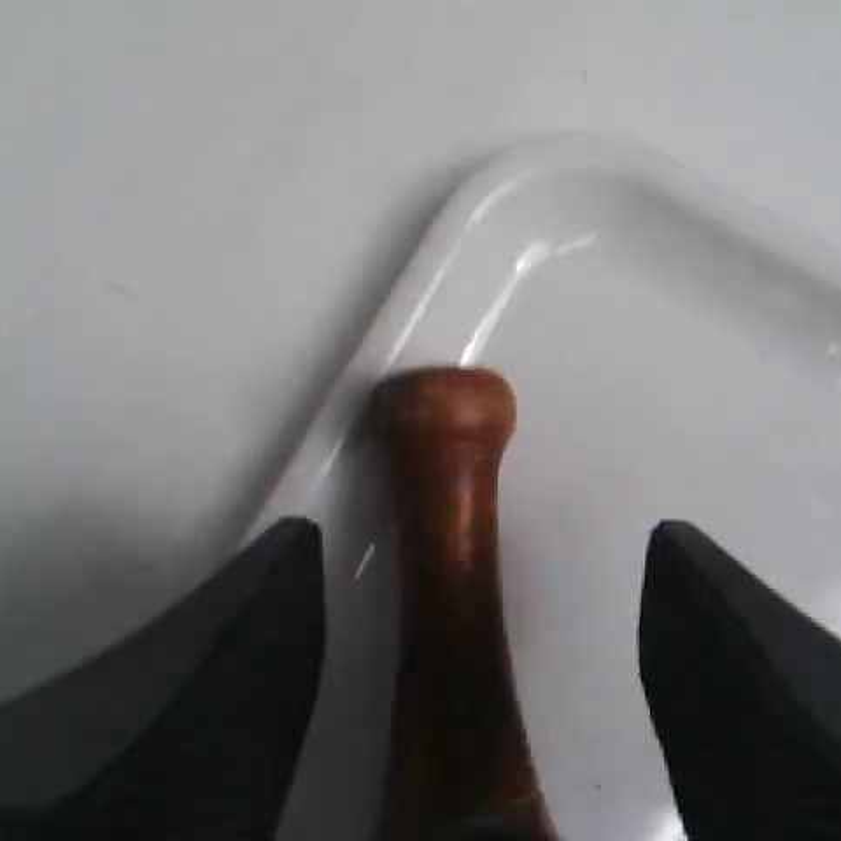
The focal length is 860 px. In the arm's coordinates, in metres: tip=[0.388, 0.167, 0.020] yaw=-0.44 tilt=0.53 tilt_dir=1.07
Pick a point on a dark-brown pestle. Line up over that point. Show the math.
Dark-brown pestle: pixel (451, 594)
Where the gripper would land: (480, 622)
Offset right in the picture: about -0.004 m
Offset up in the picture: about 0.004 m
Picture right, in the arm's axes = (cos(yaw), sin(yaw)) = (cos(-0.44), sin(-0.44)) = (0.905, -0.426)
Picture up, in the arm's axes = (-sin(yaw), cos(yaw)) = (0.426, 0.905)
Move = offset right * picture right + offset up * picture up = -0.004 * (0.905, -0.426) + 0.004 * (0.426, 0.905) = (-0.002, 0.005) m
Goal = tip + move = (0.388, 0.167) + (-0.002, 0.005) = (0.386, 0.172) m
Length of the move = sqrt((-0.002)^2 + 0.005^2) = 0.005 m
Lined up already (within 0.02 m)? 0.005 < 0.02, so yes
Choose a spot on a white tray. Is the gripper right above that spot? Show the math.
White tray: pixel (738, 351)
Where the gripper would land: (480, 622)
Offset right in the picture: about 0.049 m
Offset up in the picture: about 0.048 m
Picture right, in the arm's axes = (cos(yaw), sin(yaw)) = (cos(-0.44), sin(-0.44)) = (0.905, -0.426)
Picture up, in the arm's axes = (-sin(yaw), cos(yaw)) = (0.426, 0.905)
Move = offset right * picture right + offset up * picture up = 0.049 * (0.905, -0.426) + 0.048 * (0.426, 0.905) = (0.065, 0.023) m
Goal = tip + move = (0.388, 0.167) + (0.065, 0.023) = (0.453, 0.190) m
Length of the move = sqrt(0.065^2 + 0.023^2) = 0.069 m
Lined up (within 0.02 m)? 0.069 >= 0.02, so no
